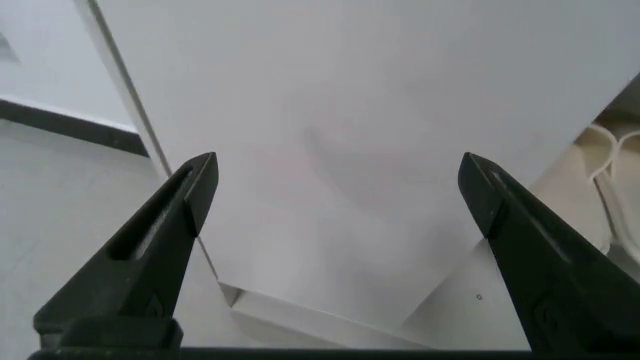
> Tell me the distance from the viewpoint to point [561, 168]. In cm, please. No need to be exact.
About 28 cm.
